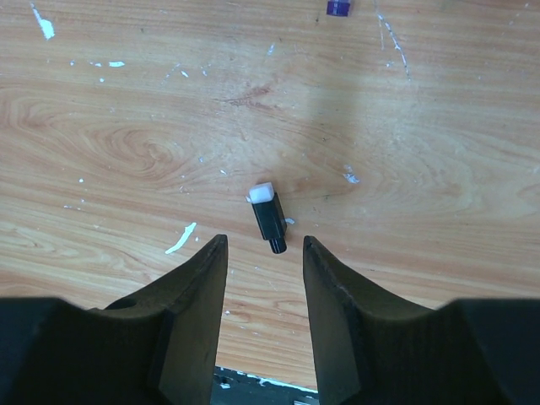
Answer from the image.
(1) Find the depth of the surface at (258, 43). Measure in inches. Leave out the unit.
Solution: 6.1
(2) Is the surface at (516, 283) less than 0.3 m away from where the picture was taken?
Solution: yep
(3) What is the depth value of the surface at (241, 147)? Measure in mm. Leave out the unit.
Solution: 177
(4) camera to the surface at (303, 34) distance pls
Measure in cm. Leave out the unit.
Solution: 14.9
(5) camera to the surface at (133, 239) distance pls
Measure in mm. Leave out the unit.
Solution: 217
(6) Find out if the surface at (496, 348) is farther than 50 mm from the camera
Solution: nope
